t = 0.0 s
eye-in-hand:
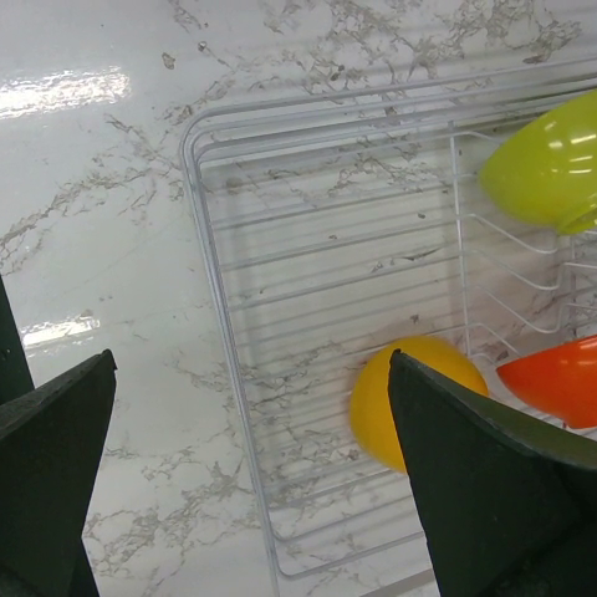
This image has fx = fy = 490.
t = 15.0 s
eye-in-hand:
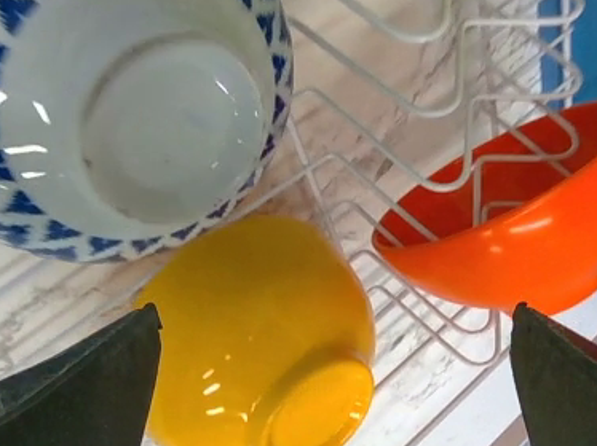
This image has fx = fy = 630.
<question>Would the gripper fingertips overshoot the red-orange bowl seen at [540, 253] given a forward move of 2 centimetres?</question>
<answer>No</answer>
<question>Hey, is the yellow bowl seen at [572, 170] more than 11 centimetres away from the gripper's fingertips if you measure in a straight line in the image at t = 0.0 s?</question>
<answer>Yes</answer>
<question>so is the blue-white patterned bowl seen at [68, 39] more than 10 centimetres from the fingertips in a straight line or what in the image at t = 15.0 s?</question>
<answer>No</answer>
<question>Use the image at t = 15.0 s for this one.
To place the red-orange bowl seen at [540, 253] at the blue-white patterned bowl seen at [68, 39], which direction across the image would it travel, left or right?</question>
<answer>Left</answer>
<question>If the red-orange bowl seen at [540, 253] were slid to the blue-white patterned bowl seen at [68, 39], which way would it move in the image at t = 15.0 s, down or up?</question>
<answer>Up</answer>
